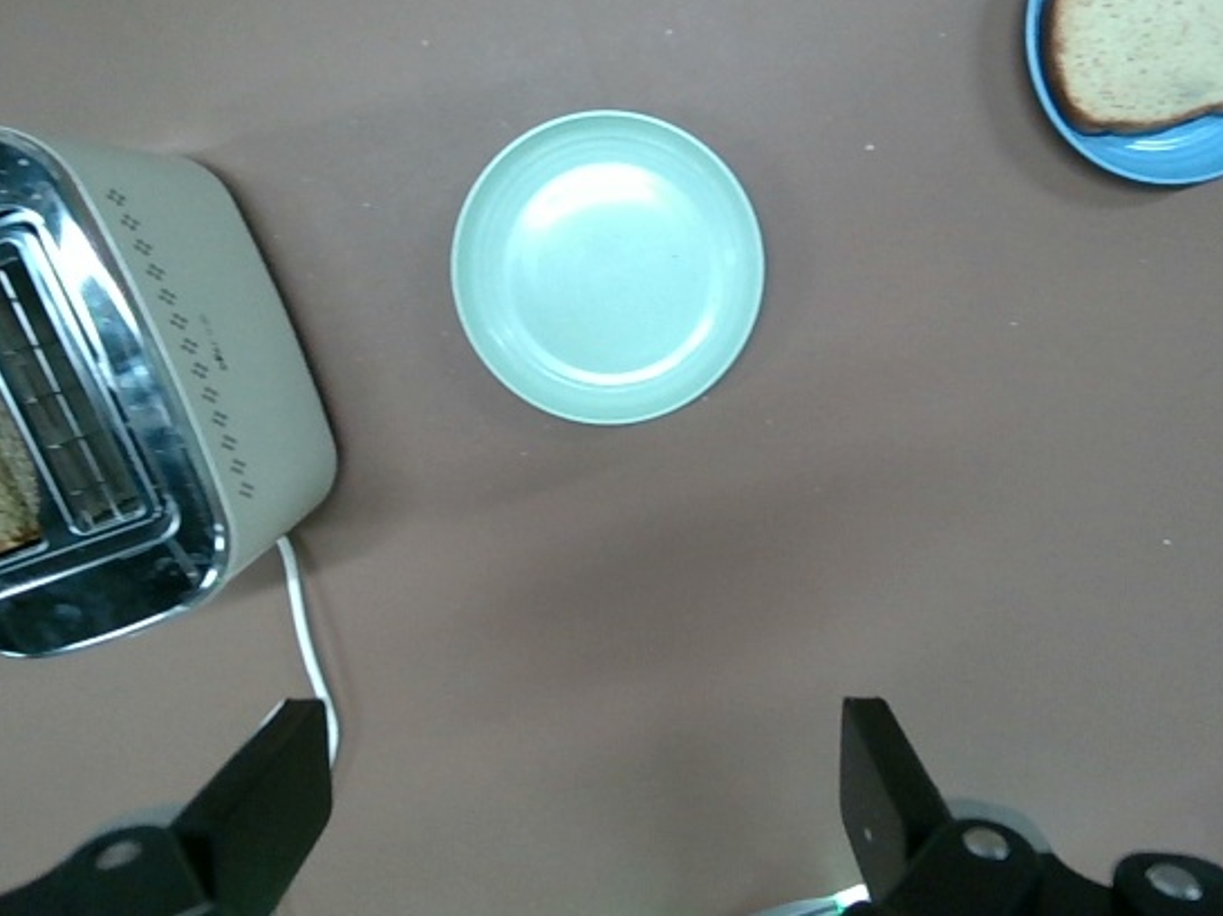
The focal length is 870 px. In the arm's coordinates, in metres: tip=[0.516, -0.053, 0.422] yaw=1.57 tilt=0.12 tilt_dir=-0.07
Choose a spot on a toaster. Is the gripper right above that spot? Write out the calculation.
Toaster: pixel (95, 278)
Where the gripper would land: (632, 350)
Error right in the image ~ -0.243 m
Error up in the image ~ 0.068 m
Image right, in the arm's axes = (cos(yaw), sin(yaw)) = (cos(1.57), sin(1.57)) = (0.001, 1.000)
Image up, in the arm's axes = (-sin(yaw), cos(yaw)) = (-1.000, 0.001)
Move = error right * image right + error up * image up = -0.243 * (0.001, 1.000) + 0.068 * (-1.000, 0.001) = (-0.068, -0.243) m
Goal = tip + move = (0.516, -0.053) + (-0.068, -0.243) = (0.448, -0.296) m
Length of the move = sqrt((-0.068)**2 + (-0.243)**2) = 0.252 m
Lined up (within 0.02 m)? 0.252 >= 0.02, so no
